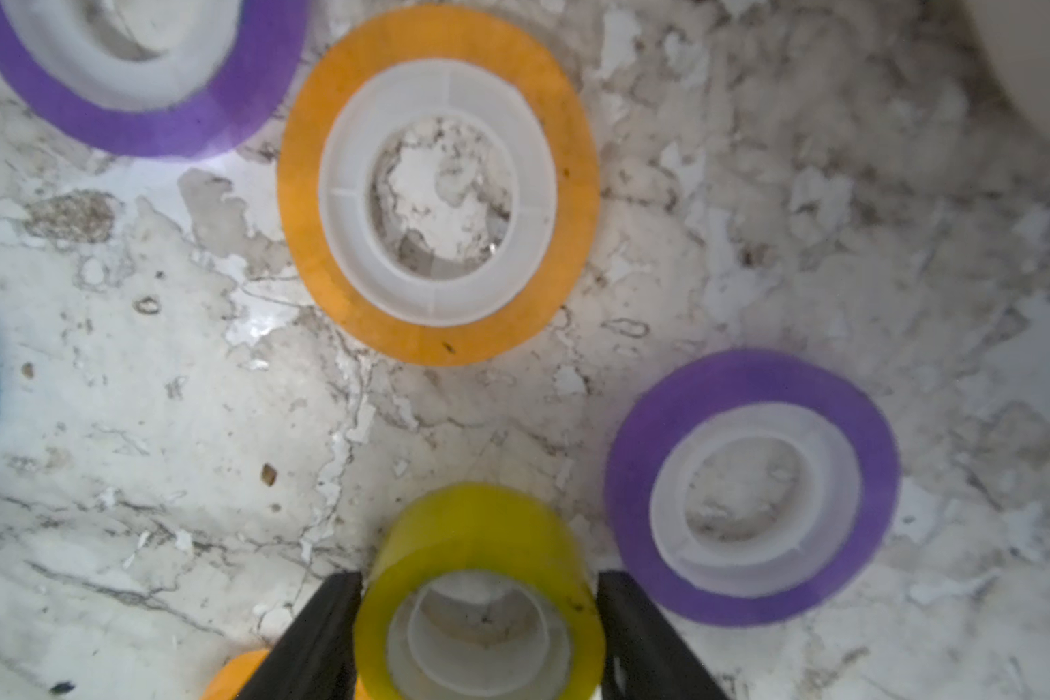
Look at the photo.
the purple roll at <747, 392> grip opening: 5.4 cm
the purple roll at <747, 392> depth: 8.4 cm
